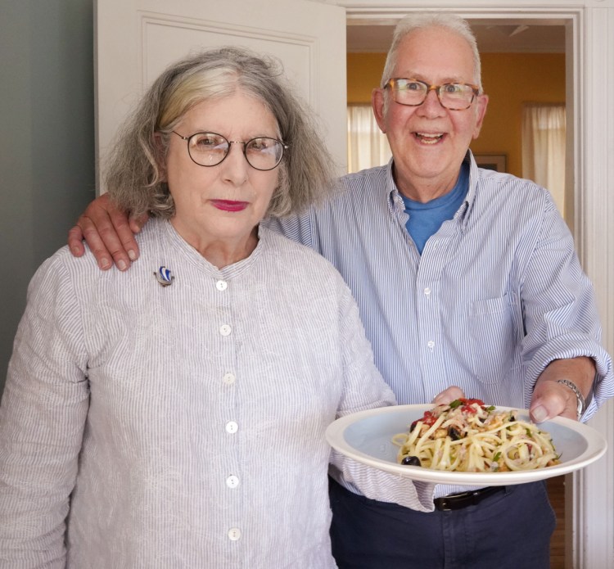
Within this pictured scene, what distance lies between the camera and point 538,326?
1.74 meters

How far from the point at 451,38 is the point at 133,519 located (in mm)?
1434

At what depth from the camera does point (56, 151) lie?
224 centimetres

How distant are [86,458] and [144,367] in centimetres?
22

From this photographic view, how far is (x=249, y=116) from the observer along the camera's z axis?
4.44 feet

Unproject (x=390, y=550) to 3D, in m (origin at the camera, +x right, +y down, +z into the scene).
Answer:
(0.21, 0.67, 1.81)

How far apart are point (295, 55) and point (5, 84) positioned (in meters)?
1.04

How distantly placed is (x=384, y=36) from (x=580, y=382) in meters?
5.43

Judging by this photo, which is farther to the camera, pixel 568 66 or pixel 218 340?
pixel 568 66

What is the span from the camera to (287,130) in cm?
150

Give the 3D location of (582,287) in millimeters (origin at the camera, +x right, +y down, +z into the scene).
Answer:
(706, 8, 1833)

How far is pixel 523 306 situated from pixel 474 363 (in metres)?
0.20

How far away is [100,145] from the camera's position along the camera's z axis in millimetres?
2229

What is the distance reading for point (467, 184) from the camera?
6.55ft

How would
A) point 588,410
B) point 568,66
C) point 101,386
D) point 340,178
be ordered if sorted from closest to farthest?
point 101,386 < point 588,410 < point 340,178 < point 568,66

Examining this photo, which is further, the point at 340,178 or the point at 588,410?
the point at 340,178

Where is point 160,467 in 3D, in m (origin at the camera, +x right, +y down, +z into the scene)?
(-0.26, 0.32, 1.27)

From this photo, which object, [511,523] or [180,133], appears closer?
[180,133]

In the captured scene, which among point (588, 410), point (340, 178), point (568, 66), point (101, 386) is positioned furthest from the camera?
point (568, 66)

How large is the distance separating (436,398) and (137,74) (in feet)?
4.77

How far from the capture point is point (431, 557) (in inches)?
70.2

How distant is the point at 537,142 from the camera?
7438 mm

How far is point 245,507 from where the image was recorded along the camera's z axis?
4.29 ft
